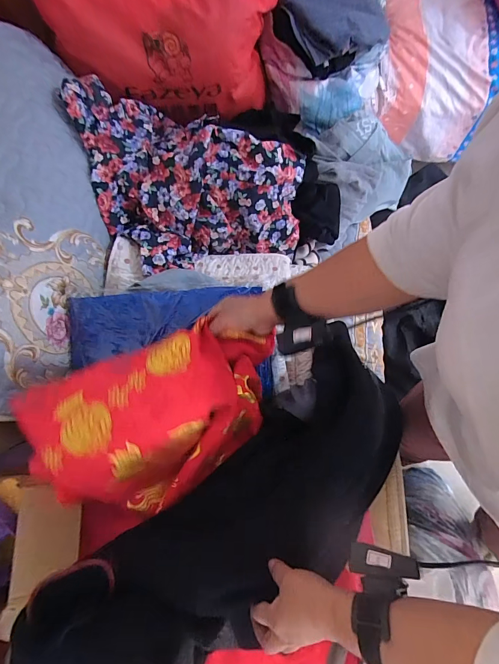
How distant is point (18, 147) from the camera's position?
546mm

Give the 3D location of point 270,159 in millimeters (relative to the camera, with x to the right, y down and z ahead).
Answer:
(39, -328, 652)

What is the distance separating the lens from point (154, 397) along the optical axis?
453 mm

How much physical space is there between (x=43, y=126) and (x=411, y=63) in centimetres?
103.6

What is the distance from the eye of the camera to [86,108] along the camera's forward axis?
603 mm

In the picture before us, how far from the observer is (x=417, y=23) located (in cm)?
101.2

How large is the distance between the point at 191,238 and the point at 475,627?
2.229ft

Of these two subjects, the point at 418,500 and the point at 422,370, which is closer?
the point at 422,370

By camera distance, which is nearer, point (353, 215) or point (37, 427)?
point (37, 427)

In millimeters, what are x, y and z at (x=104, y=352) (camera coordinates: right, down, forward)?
(-246, 34, 582)

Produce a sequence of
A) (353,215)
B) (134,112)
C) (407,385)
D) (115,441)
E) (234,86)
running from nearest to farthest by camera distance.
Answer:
(115,441) → (134,112) → (234,86) → (353,215) → (407,385)

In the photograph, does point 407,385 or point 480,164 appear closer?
point 480,164

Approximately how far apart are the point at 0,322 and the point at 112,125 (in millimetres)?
405

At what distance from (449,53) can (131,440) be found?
1.30 meters

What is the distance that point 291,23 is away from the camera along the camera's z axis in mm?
744

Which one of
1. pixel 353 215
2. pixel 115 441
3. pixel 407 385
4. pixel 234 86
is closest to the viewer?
pixel 115 441

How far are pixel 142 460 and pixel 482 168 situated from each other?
1.574 ft

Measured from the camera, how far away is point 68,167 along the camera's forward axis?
1.945 ft

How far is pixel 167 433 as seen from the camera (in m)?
0.47

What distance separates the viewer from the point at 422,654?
284 millimetres

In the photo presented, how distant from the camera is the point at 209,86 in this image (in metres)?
0.73

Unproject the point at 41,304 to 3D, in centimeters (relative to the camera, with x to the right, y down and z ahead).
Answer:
(-33.1, -4.3, 54.4)

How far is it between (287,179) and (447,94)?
742 millimetres
